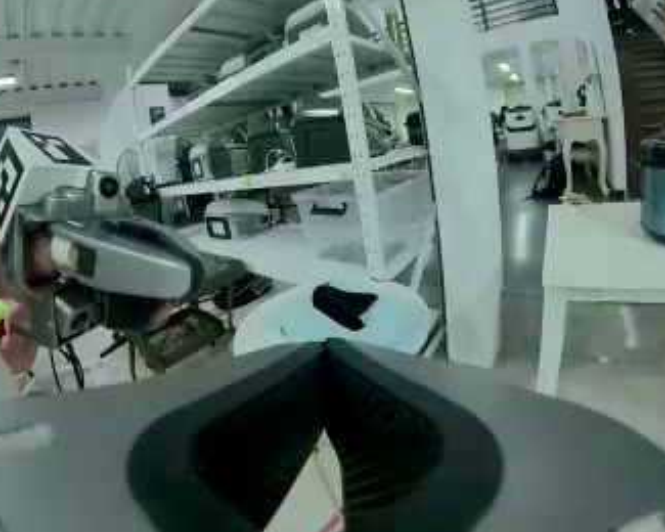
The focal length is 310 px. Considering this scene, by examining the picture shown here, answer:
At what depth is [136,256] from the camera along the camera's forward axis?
168 mm

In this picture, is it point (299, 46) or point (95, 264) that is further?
point (299, 46)

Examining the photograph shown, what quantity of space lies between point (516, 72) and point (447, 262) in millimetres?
6515

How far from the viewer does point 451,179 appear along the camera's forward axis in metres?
1.147

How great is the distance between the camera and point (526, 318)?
4.367 feet

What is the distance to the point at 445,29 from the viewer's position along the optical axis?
0.918m

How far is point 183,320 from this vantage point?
1653 mm

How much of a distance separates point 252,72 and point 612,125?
9.788ft

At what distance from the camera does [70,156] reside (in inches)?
7.36

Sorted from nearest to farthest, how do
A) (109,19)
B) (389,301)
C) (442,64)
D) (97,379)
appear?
(389,301), (442,64), (97,379), (109,19)

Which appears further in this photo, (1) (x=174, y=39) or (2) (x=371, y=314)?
(1) (x=174, y=39)

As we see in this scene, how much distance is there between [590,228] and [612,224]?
7.9 cm

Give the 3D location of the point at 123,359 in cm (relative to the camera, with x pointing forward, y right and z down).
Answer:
(187.2, -137.0, 67.5)

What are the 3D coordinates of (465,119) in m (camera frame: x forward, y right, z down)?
(1.040, 0.518, -0.543)

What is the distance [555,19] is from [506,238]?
5585 millimetres

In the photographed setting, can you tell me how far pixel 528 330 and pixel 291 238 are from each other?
4.241ft

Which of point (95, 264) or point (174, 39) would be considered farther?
point (174, 39)

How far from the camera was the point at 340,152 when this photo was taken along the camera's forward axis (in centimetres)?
104.6

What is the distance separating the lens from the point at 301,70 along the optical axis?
3.597 ft

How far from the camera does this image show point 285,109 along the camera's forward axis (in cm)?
177.2

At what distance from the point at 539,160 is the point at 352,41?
522.4 cm

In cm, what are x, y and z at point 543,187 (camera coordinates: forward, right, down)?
(277.0, 219.0, -72.4)

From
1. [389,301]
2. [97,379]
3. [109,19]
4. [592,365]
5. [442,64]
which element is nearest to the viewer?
[389,301]
